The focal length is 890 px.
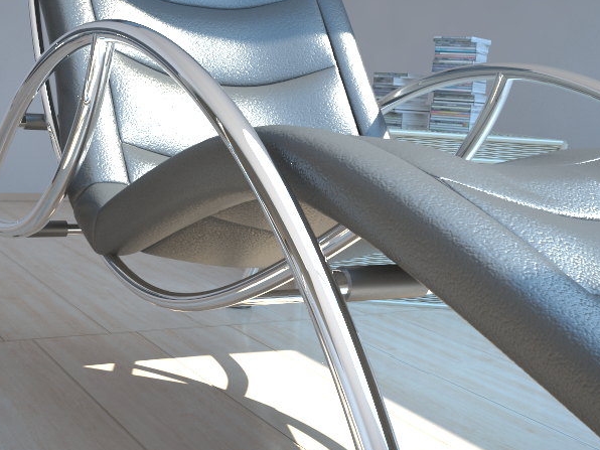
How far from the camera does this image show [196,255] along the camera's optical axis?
4.62 feet

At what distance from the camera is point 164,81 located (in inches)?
64.7

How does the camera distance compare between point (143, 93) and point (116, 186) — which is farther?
point (143, 93)

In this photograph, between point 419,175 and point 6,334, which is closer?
point 419,175

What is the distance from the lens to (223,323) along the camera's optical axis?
2.27 metres

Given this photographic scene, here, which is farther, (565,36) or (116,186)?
(565,36)

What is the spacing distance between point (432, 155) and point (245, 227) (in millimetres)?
419

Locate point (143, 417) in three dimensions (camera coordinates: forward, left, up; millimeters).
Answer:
(1586, 278, -341)

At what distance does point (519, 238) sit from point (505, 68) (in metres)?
0.92

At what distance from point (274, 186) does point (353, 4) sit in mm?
3775

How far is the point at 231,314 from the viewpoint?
7.78 feet

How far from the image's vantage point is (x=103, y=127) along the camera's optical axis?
148 centimetres

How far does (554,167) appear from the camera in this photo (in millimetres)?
1101

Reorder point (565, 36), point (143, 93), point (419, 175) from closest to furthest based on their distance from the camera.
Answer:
point (419, 175)
point (143, 93)
point (565, 36)

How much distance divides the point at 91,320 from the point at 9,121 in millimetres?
727

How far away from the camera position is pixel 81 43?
4.17ft

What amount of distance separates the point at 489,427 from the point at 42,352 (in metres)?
0.93

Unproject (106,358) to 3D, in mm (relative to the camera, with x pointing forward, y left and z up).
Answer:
(1899, 414, -286)

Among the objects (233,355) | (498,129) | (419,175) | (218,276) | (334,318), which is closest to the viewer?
(334,318)

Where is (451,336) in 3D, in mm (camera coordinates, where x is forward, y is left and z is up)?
(2336, -387, -285)

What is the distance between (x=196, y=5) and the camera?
182cm

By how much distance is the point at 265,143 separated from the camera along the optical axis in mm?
907

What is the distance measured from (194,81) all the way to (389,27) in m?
3.39
